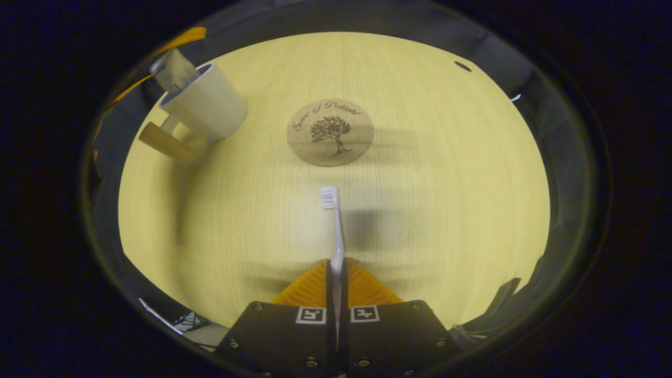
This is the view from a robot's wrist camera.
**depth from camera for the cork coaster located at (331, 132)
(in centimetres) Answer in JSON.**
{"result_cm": 14.0}

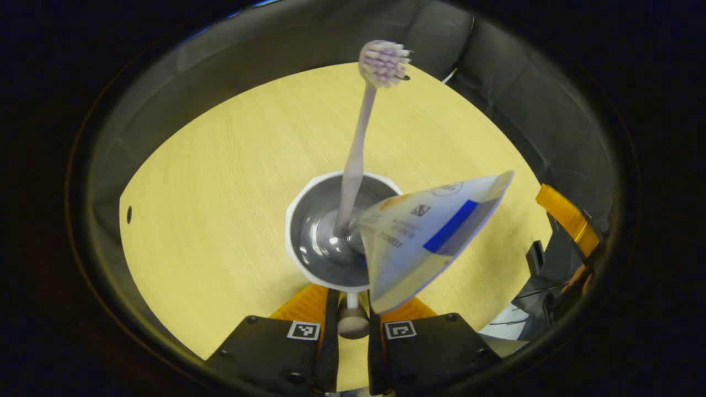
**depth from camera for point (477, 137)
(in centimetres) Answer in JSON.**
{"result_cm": 30.8}

